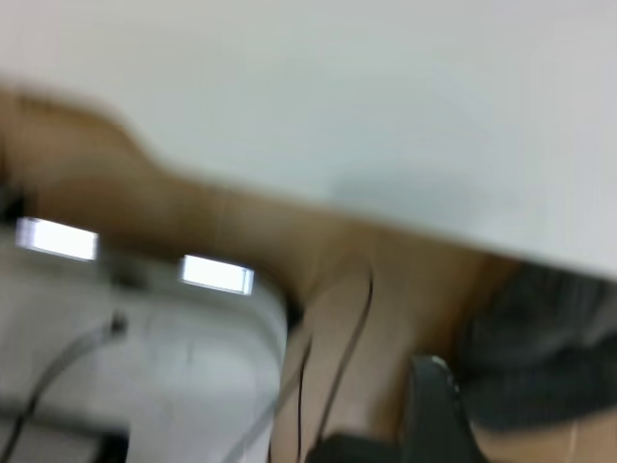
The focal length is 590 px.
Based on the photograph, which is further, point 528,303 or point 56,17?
point 528,303

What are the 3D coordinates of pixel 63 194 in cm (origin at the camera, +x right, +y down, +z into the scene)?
(-16.0, -2.4, 38.5)

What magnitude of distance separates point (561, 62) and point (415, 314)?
0.184 meters

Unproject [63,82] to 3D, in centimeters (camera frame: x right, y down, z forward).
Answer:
(-15.1, -9.2, 36.4)

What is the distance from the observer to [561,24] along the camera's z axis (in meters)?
0.355

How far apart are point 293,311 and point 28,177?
194 mm

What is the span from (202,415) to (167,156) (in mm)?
174

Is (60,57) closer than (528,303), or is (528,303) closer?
(60,57)

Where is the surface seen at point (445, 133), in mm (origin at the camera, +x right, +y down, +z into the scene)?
(86, -61, 370)

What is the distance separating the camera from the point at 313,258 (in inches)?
15.61

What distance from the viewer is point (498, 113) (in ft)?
1.206

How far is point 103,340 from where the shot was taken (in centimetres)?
39.2

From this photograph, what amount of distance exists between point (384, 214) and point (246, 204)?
91mm

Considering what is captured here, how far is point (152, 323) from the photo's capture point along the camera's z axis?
1.288ft

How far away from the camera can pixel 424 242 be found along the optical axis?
39.3 cm

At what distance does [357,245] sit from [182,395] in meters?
0.155

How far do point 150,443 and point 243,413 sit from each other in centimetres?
6.5

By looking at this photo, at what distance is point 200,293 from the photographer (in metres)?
0.394

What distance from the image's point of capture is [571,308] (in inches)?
15.93

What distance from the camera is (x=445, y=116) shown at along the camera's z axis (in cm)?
36.7
